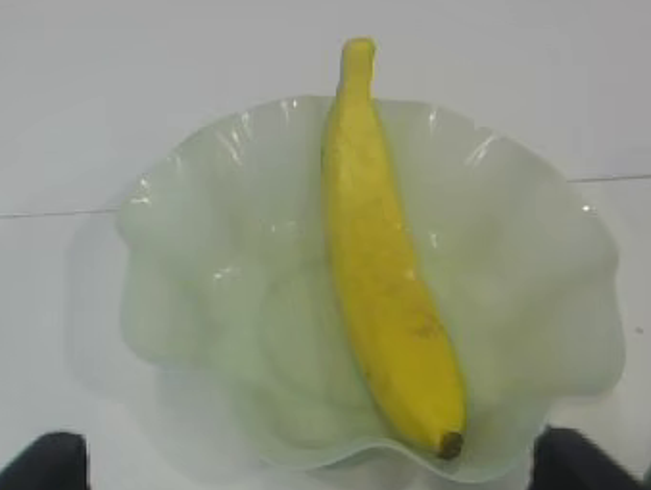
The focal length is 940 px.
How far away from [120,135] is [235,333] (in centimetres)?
15.8

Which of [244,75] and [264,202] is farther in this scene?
[244,75]

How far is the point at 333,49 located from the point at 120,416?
30.0 centimetres

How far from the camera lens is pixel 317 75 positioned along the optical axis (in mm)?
585

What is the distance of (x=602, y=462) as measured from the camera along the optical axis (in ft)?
0.352

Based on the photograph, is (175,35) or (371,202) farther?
(175,35)

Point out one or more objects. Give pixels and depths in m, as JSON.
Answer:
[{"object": "banana", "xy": [383, 271], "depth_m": 0.424}, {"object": "plate", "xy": [540, 300], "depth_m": 0.431}]

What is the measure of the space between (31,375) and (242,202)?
0.129 meters

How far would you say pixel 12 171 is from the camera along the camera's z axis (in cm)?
50.0

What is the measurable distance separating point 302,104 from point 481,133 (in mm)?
90

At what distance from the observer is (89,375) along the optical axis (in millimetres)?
414

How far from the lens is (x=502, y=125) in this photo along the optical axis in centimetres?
56.7

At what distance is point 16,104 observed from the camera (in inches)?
21.18

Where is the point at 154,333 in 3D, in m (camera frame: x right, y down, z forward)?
(-0.069, 0.036, 0.378)

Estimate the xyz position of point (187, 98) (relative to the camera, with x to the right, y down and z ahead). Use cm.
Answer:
(-8.2, -8.6, 55.6)

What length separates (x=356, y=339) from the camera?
0.408 metres

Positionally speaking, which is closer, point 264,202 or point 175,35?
point 264,202

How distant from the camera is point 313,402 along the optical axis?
41.2 centimetres
